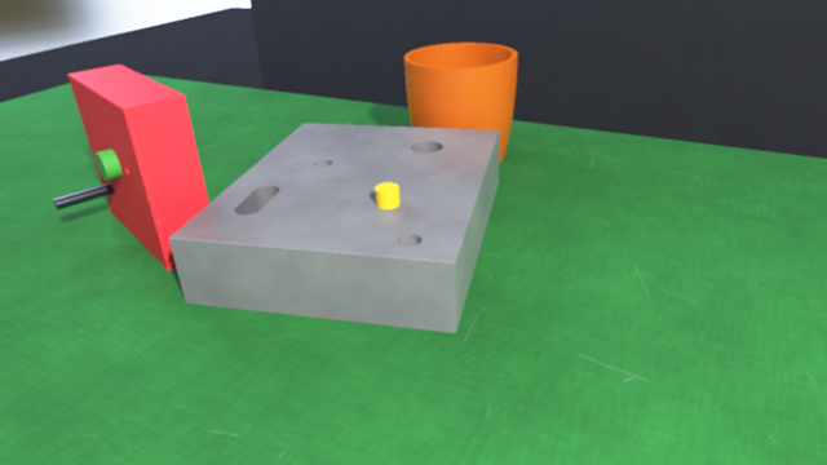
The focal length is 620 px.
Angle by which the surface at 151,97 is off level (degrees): 2
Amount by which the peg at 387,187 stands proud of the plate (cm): 0.9
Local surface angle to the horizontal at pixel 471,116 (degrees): 86
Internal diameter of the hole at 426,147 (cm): 2.0
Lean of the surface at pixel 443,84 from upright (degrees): 1
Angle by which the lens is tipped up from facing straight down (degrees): 61
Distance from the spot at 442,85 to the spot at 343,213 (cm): 14.4
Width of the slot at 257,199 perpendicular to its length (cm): 1.5
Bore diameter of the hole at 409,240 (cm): 1.1
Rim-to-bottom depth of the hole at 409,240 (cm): 0.4
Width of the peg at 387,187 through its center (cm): 1.2
